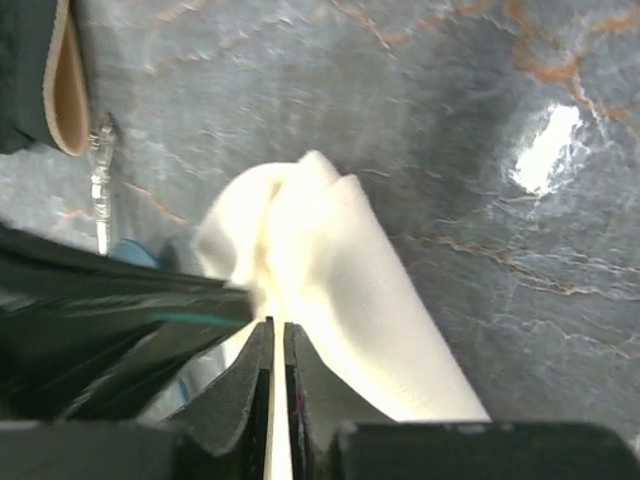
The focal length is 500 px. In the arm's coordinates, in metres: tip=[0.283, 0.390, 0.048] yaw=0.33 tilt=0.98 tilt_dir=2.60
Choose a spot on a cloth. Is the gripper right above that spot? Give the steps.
Cloth: pixel (292, 233)
Spot straight below the gripper: (323, 321)
Offset right in the picture ≈ -0.011 m
Offset up in the picture ≈ 0.028 m
Picture right, in the arm's axes = (cos(yaw), sin(yaw)) = (cos(0.33), sin(0.33)) = (0.946, 0.324)
Picture up, in the arm's axes = (-sin(yaw), cos(yaw)) = (-0.324, 0.946)
Move = offset right * picture right + offset up * picture up = -0.011 * (0.946, 0.324) + 0.028 * (-0.324, 0.946) = (-0.019, 0.023) m
Target = tip + move = (0.283, 0.390) + (-0.019, 0.023) = (0.264, 0.413) m
Length of the move = sqrt((-0.019)^2 + 0.023^2) = 0.030 m
Lined up (within 0.02 m)? 0.030 >= 0.02, so no
